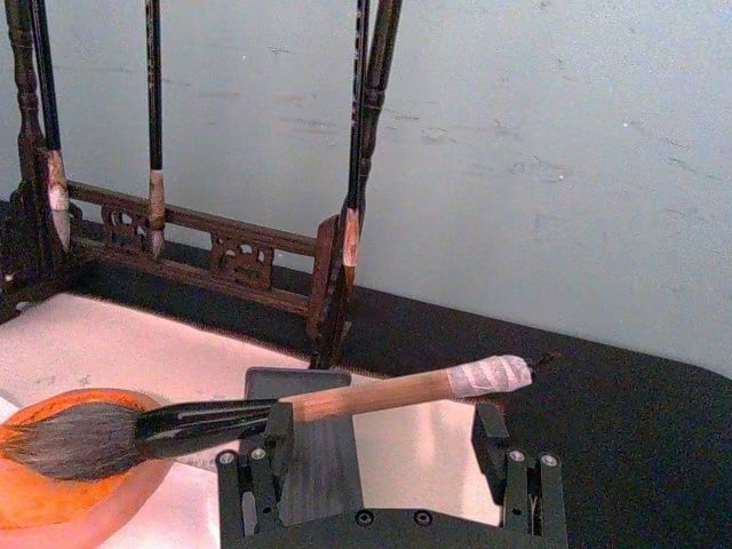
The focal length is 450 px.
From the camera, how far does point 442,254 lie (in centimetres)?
46.3

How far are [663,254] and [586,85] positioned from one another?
0.565 ft

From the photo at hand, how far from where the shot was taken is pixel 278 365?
1.146 ft

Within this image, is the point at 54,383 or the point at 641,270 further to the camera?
the point at 641,270

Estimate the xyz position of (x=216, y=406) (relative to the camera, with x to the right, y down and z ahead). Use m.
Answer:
(-0.071, 0.064, 0.217)

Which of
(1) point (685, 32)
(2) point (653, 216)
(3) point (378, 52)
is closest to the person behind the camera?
(3) point (378, 52)

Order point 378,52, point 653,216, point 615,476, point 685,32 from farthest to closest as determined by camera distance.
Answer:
point 653,216 > point 685,32 > point 615,476 > point 378,52

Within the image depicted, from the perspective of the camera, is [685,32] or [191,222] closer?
[191,222]

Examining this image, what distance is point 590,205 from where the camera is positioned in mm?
411

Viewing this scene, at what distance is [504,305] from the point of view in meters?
0.47

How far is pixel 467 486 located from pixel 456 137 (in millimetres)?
293

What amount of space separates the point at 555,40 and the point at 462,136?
0.10 m

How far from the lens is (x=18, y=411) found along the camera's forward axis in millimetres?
254

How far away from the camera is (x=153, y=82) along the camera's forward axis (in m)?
0.28

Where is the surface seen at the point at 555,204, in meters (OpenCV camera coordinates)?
(0.179, -0.066, 0.418)

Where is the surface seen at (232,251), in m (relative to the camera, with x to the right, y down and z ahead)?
(-0.094, -0.017, 0.326)

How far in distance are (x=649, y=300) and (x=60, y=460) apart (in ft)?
1.57

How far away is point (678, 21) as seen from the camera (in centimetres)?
34.3

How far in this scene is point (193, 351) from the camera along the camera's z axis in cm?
34.7

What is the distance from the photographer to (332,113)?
0.43 m

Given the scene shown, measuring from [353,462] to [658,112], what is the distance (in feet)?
1.21

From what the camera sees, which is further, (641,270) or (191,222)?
(641,270)

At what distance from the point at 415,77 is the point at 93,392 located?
35.2 centimetres
